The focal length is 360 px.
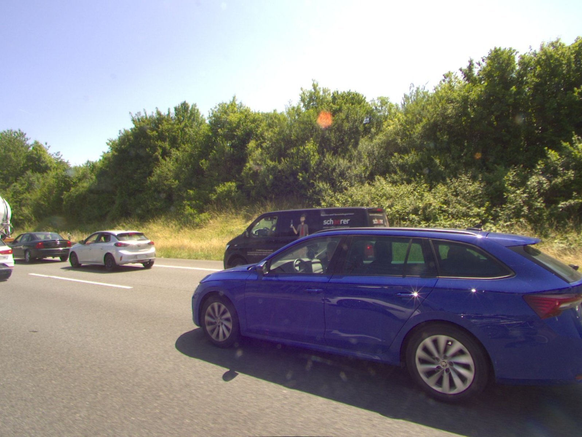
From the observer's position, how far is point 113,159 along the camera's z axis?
34.6m

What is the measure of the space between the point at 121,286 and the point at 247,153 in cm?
2094

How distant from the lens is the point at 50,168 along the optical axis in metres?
53.5

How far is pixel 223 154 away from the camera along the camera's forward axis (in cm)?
3021

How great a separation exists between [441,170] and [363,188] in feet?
13.7

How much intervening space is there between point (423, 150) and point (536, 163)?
19.6 ft

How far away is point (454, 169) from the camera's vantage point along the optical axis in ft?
63.1

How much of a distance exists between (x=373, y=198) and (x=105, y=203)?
27.9m

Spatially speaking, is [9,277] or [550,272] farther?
[9,277]

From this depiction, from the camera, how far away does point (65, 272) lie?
1251cm

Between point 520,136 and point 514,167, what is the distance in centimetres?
376

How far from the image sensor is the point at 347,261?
3624mm

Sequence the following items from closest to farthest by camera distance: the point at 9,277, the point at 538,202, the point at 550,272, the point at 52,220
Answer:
the point at 550,272 → the point at 9,277 → the point at 538,202 → the point at 52,220

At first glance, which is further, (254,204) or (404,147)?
(254,204)

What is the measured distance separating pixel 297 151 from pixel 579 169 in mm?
15708

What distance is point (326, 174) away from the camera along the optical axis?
23.4m

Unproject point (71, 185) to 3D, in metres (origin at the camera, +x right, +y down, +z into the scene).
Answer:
(-25.35, -3.60, 41.30)

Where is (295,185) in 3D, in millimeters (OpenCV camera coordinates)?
(328, -2211, 24848)

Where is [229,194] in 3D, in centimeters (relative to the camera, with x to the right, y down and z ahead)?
(-472, -178, 2766)

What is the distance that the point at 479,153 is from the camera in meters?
20.8

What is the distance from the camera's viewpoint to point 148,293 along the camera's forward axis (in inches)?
329

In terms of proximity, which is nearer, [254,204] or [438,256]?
[438,256]

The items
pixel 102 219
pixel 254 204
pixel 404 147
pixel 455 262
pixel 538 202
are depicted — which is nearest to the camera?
pixel 455 262
